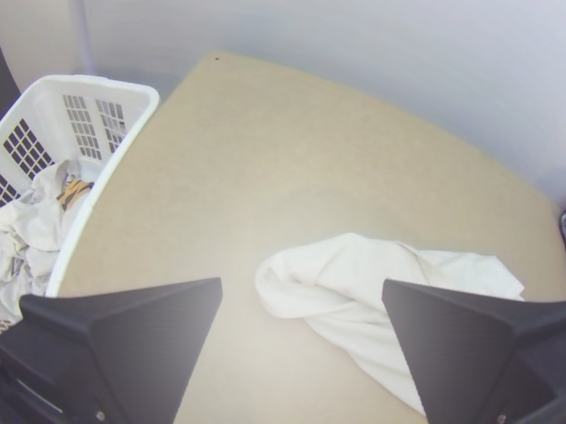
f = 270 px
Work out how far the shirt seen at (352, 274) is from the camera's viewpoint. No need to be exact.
approx. 0.23 metres

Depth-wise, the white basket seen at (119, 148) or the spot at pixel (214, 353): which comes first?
the spot at pixel (214, 353)

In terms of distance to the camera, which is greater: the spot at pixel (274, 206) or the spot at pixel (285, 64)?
the spot at pixel (285, 64)

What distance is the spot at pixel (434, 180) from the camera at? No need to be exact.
approx. 0.38 metres

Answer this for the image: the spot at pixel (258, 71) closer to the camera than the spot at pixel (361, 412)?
no

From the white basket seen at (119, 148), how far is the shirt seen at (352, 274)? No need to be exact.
approx. 0.34 metres

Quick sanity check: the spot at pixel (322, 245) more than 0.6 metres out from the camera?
no

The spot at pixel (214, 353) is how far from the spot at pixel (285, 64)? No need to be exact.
approx. 0.51 metres

